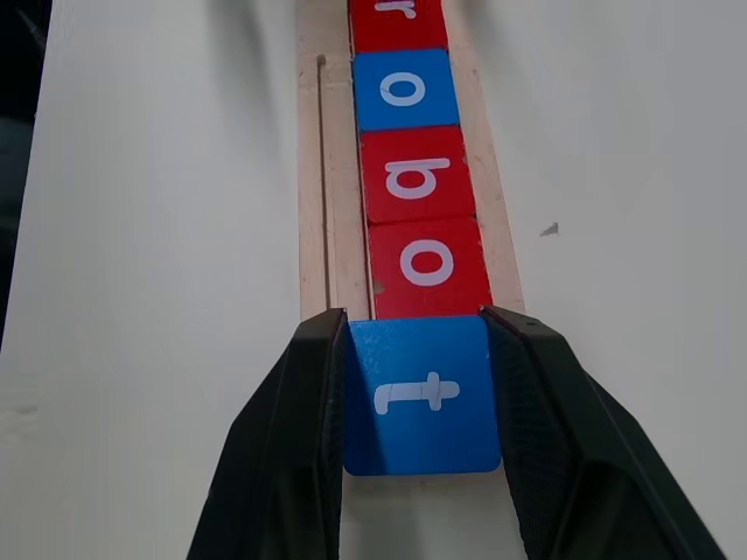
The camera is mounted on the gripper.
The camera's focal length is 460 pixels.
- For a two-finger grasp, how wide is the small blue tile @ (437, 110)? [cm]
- 3 centimetres
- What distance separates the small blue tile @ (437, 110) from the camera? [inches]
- 5 inches
